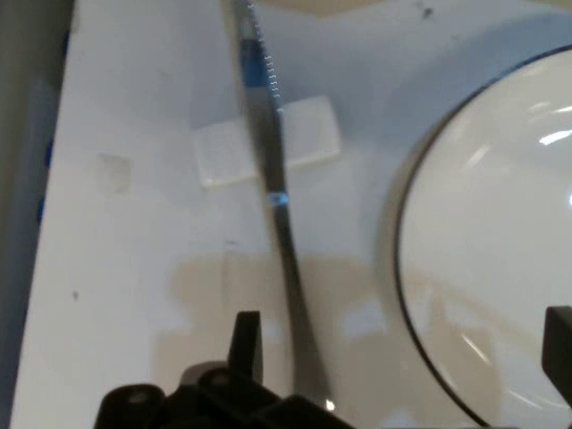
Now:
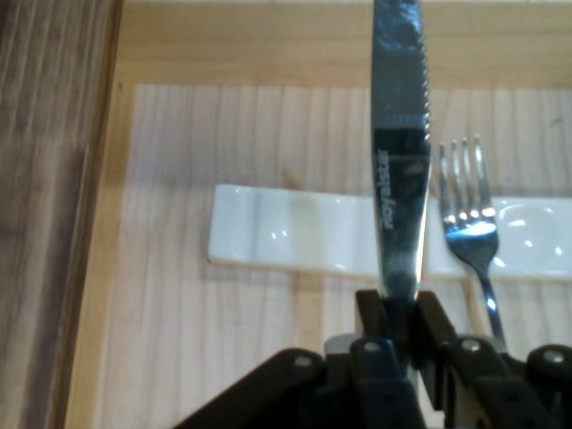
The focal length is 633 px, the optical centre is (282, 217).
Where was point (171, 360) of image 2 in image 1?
out of view
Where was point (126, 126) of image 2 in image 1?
out of view
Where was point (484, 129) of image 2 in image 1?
out of view
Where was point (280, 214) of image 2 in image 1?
out of view
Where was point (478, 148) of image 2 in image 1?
out of view
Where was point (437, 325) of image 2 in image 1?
on the gripper
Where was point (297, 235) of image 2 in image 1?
out of view
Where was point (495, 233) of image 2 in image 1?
out of view
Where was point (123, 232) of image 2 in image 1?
out of view
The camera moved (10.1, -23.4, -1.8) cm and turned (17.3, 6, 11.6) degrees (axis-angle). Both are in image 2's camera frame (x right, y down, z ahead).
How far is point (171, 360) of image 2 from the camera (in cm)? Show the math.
Match in image 1: out of view, so can't triangulate
Depth by eye: about 36.0 cm
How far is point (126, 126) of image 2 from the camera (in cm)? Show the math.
Match in image 1: out of view, so can't triangulate
Depth by eye: about 39.7 cm
